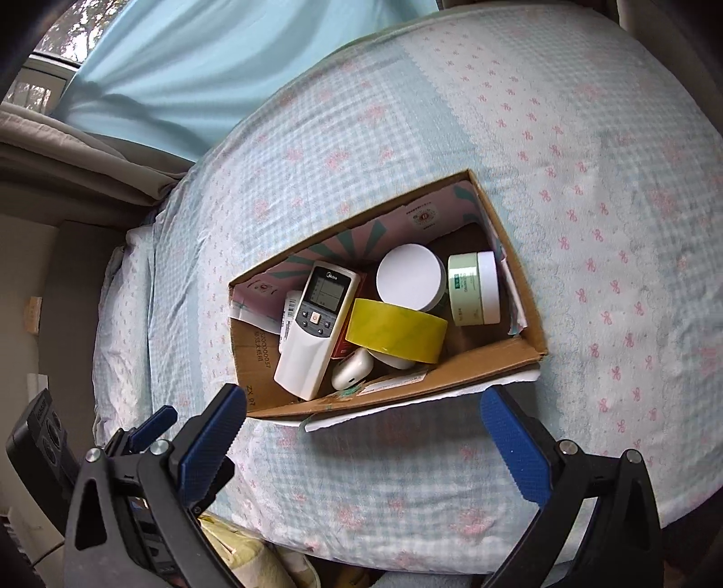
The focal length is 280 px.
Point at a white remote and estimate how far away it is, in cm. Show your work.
Location: (330, 288)
Endpoints: (290, 392), (338, 266)
Apparent size = sqrt((338 - 290)^2 + (392 - 266)^2) = 135 px
Actual size ≈ 15.6 cm
Distance from the camera = focal length * actual size / apparent size = 280 * 15.6 / 135 = 32.4 cm
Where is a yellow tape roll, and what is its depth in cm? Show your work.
Location: (405, 334)
Endpoints: (349, 319), (443, 343)
Apparent size = sqrt((443 - 349)^2 + (343 - 319)^2) = 97 px
Actual size ≈ 8.9 cm
Distance from the camera = focal length * actual size / apparent size = 280 * 8.9 / 97 = 25.7 cm
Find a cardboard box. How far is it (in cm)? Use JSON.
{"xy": [500, 354], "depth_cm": 20.9}
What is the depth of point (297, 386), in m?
0.308
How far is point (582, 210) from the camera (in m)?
0.231
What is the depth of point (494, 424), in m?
0.099
